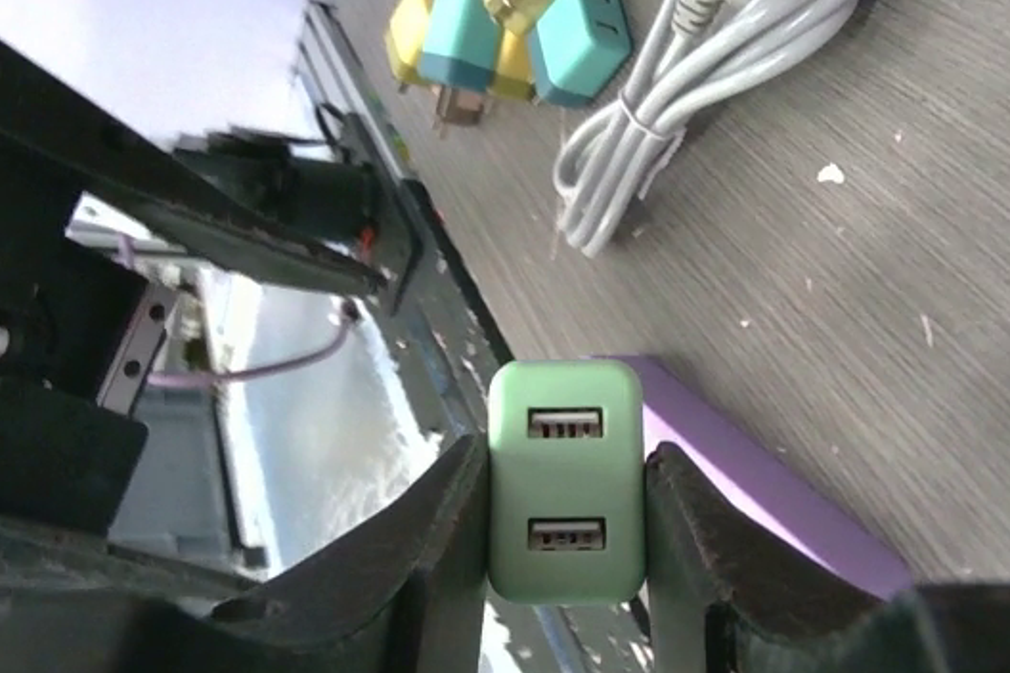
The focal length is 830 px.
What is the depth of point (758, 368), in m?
0.304
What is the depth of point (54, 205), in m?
0.226
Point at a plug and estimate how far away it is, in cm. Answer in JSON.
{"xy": [561, 402], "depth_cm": 13.6}
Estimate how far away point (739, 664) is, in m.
0.065
